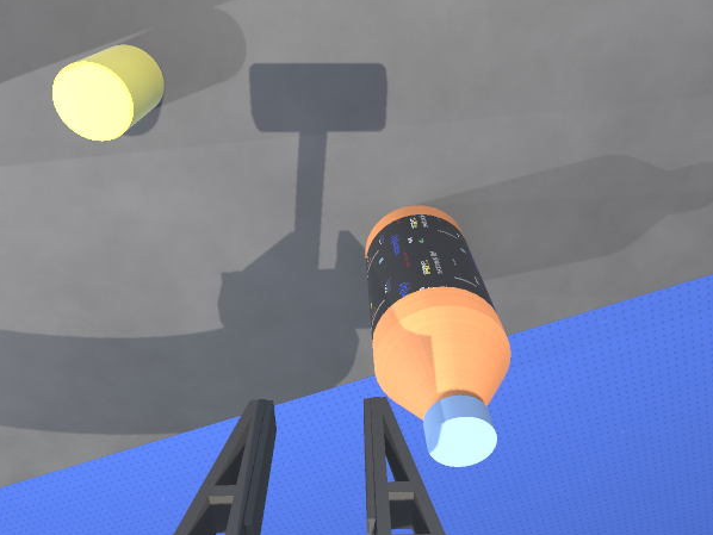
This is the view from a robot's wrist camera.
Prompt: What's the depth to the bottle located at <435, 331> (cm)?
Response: About 26.2 cm from the camera.

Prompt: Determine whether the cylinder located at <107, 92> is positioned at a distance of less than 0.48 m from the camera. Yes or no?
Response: yes

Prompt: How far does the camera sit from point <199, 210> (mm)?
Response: Looks like 373 mm.

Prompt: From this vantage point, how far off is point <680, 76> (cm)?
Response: Roughly 33.8 cm from the viewpoint.

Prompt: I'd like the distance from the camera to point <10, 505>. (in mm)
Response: Around 1466 mm.

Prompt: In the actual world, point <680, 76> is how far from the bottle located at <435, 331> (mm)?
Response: My estimate is 228 mm.

